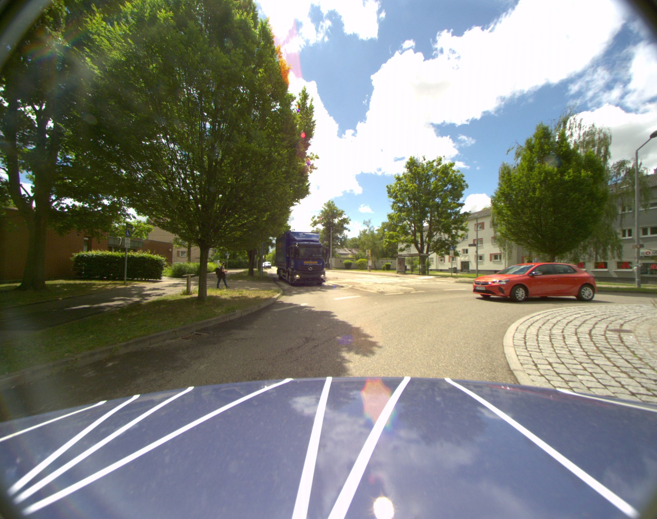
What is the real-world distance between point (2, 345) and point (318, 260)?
1296 centimetres

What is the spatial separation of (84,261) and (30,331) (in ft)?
41.0

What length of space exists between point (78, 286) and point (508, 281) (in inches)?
798

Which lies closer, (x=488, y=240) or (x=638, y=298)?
(x=638, y=298)

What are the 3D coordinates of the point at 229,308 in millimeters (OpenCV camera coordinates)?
(-3378, 1570, 7790)

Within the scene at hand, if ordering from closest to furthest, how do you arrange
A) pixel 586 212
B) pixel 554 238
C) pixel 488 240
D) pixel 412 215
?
pixel 586 212, pixel 554 238, pixel 412 215, pixel 488 240

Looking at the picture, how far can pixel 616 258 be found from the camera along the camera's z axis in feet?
83.3

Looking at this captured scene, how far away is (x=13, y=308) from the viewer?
7.28 meters

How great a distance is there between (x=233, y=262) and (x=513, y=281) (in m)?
49.4

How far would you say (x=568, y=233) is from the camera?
13.8 meters

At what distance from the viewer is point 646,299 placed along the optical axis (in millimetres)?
10619

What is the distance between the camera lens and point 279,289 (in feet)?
47.9

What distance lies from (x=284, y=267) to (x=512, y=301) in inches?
574

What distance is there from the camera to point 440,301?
10.0 m

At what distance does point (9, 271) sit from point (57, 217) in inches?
235

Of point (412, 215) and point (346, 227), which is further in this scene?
point (346, 227)

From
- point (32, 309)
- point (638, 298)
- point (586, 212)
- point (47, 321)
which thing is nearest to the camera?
point (47, 321)

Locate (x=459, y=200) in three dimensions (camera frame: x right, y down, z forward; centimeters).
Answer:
(1577, -745, 2799)

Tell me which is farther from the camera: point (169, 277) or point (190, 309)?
point (169, 277)

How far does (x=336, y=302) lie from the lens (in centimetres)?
978

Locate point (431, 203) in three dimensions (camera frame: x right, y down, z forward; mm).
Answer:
(12049, -6970, 27375)

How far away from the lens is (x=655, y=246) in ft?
74.7

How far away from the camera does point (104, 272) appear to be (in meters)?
14.2
